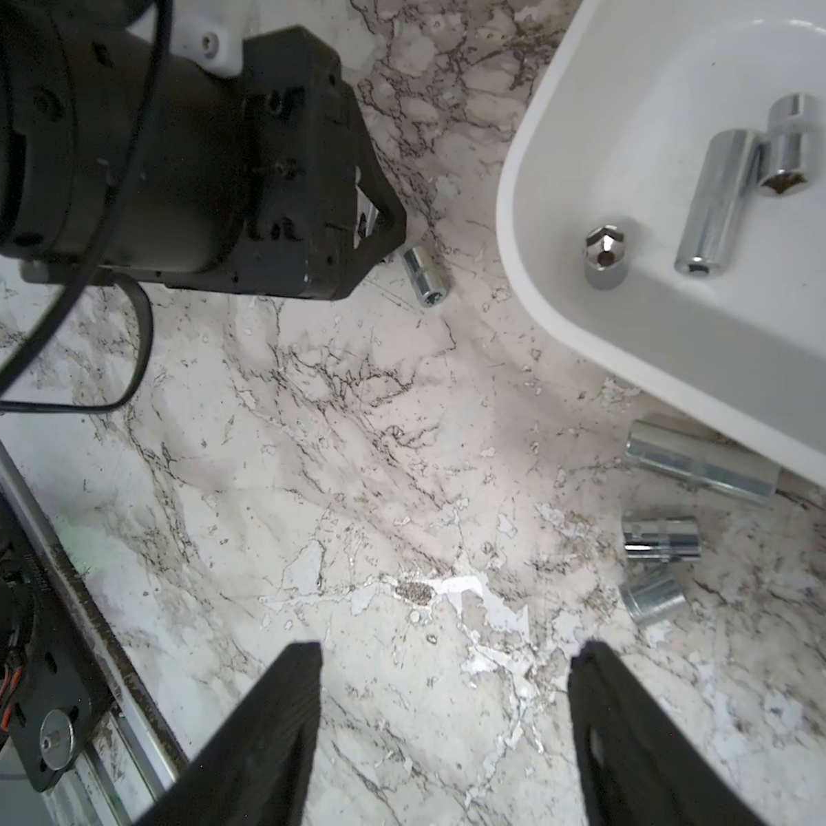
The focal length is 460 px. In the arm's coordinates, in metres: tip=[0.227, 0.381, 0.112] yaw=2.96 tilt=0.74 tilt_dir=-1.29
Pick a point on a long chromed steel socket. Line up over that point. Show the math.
Long chromed steel socket: at (725, 182)
Going straight down, the gripper lands at: (530, 588)
Offset right in the picture ~ 0.079 m
Offset up in the picture ~ 0.140 m
Picture right, in the arm's axes = (cos(yaw), sin(yaw)) = (cos(2.96), sin(2.96)) = (-0.984, 0.181)
Picture up, in the arm's axes = (-sin(yaw), cos(yaw)) = (-0.181, -0.984)
Move = offset right * picture right + offset up * picture up = 0.079 * (-0.984, 0.181) + 0.140 * (-0.181, -0.984) = (-0.103, -0.123) m
Goal = tip + move = (0.227, 0.381) + (-0.103, -0.123) = (0.124, 0.258) m
Distance to move = sqrt((-0.103)**2 + (-0.123)**2) = 0.160 m
Lined up to begin with (within 0.02 m)? 0.160 >= 0.02, so no
